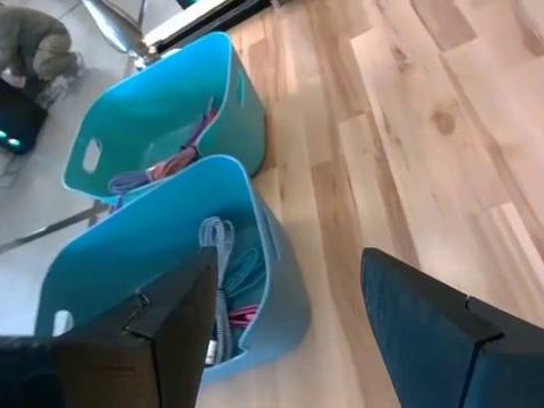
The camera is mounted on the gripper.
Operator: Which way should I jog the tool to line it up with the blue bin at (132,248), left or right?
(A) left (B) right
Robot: A
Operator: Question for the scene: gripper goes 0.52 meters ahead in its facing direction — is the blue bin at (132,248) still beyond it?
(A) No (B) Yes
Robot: A
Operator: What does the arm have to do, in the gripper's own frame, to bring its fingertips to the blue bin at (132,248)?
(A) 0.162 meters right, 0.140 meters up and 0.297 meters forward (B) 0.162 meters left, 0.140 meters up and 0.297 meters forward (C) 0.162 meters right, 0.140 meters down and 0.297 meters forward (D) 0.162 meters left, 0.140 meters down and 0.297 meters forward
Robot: D
